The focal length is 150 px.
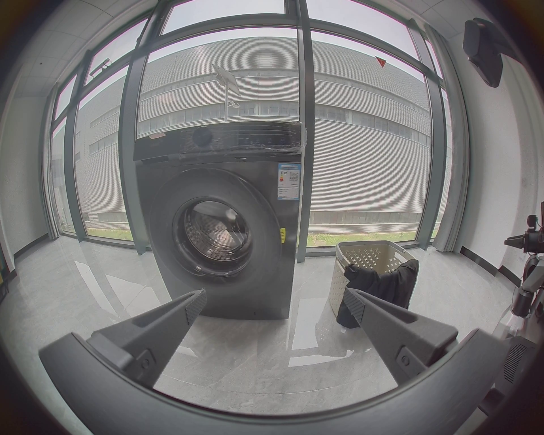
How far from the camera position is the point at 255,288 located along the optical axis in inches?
21.79

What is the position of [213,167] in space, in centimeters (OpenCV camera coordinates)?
(-17.4, -15.0, 40.7)

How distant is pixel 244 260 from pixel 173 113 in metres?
1.258

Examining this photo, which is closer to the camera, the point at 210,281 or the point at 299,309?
the point at 210,281

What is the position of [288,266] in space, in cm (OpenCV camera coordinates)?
(6.1, 18.0, 52.4)

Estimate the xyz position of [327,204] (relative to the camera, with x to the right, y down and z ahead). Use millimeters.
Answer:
(453, -108, 1142)

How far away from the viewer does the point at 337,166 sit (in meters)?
1.047

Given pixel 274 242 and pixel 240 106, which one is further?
pixel 240 106

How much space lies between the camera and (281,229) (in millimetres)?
477

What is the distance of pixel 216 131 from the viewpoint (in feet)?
1.234

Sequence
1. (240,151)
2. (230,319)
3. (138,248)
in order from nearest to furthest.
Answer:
1. (240,151)
2. (230,319)
3. (138,248)

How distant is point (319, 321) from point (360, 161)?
1.157m

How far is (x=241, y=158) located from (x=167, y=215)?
1.092 feet

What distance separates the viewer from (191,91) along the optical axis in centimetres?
83.4

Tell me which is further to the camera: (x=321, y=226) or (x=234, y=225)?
(x=321, y=226)

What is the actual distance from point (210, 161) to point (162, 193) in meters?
0.214

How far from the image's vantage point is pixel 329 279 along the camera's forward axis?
91.8 cm

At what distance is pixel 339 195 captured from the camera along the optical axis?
44.19 inches

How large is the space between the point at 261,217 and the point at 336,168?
2.874 ft

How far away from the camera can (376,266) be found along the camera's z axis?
73.9 centimetres

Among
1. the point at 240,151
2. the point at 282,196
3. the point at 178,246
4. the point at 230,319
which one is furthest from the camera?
the point at 230,319

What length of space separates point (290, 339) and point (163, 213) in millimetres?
737

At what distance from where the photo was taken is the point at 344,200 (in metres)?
1.136
